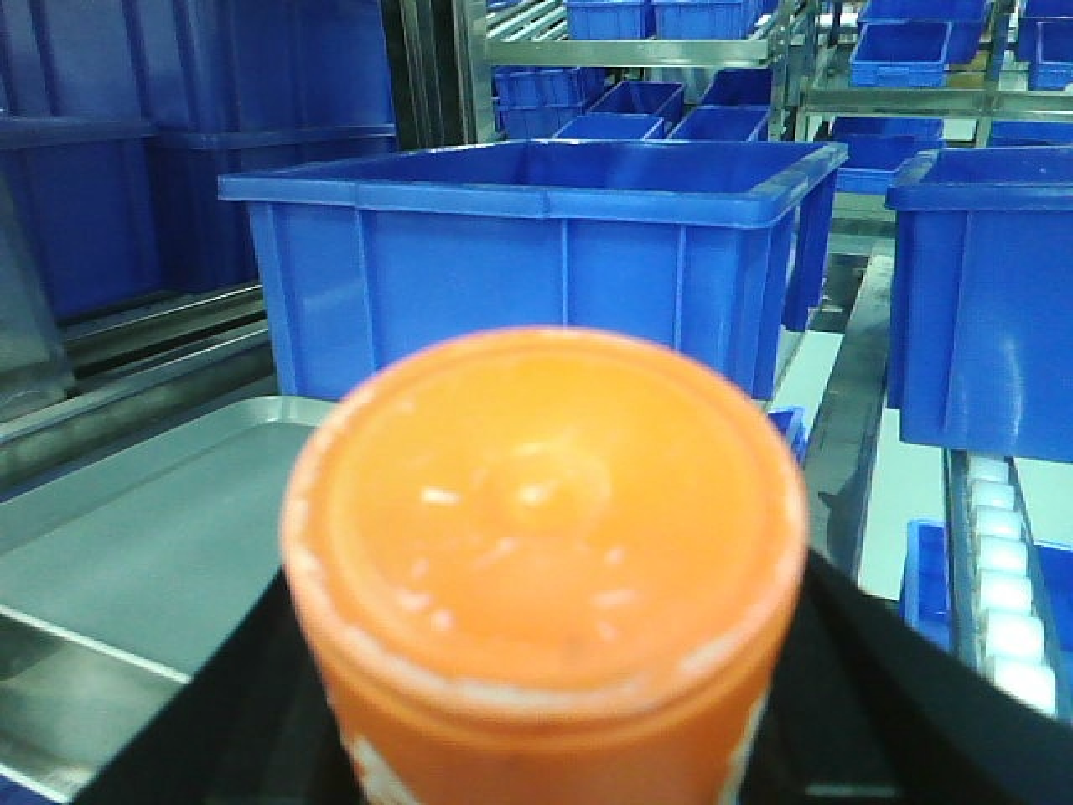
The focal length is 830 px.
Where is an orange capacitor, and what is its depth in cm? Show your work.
Pixel: (545, 520)
Edges: (284, 566), (803, 566)
Span in pixels = 803 − 284 = 519 px
Real span ≈ 4.7 cm
Distance = focal length × real span ÷ span in pixels = 830 × 4.7 ÷ 519 = 7.5 cm
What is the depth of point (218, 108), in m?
0.851
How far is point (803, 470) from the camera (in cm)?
49.3
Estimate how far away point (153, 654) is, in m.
0.343
